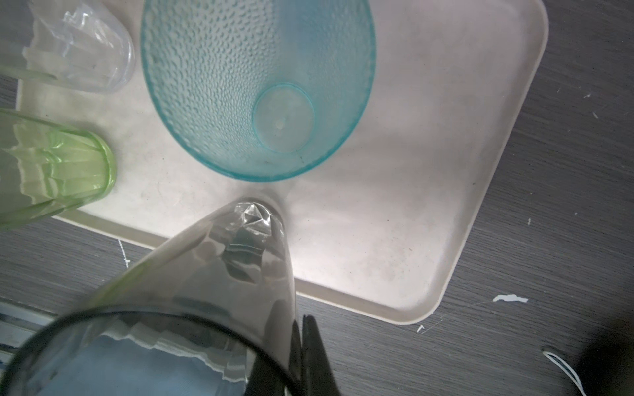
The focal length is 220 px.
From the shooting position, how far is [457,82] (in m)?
0.181

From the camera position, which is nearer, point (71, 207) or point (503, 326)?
point (71, 207)

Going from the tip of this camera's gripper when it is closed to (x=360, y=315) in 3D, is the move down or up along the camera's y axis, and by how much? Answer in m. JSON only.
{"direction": "down", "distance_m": 0.053}

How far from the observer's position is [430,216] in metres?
0.197

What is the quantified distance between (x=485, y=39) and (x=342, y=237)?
7.40 inches

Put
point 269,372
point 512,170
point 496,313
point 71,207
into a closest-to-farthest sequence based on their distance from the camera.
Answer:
point 269,372 → point 71,207 → point 512,170 → point 496,313

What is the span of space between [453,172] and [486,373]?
198 millimetres

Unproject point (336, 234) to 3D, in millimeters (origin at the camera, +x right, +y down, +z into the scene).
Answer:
(25, 30, 199)

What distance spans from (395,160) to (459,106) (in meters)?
0.066

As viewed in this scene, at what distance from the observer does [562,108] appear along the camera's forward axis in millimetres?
187

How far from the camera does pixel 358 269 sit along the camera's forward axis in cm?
20.4

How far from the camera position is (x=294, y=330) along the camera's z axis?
87 millimetres

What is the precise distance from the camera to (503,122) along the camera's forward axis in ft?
0.611

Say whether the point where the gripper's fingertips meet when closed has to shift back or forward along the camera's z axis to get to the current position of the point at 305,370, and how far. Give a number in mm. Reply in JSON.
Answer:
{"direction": "back", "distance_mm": 27}

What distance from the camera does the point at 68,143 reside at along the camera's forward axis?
0.156 metres

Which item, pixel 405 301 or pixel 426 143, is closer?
pixel 426 143

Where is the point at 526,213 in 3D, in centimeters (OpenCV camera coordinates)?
(19.7, 1.2, 20.0)

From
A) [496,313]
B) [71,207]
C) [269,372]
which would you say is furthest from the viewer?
[496,313]

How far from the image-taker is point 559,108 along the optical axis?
18.7 centimetres

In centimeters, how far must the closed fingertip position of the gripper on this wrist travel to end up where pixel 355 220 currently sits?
11.5

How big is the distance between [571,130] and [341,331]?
0.858 feet

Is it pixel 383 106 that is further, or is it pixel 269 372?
pixel 383 106

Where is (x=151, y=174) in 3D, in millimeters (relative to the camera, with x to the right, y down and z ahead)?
(-134, -20, 190)

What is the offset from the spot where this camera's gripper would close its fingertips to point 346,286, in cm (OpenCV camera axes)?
(3.5, 2.5, 11.2)

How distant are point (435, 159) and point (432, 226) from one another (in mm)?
55

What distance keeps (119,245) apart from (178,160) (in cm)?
9.4

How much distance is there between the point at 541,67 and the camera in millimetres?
182
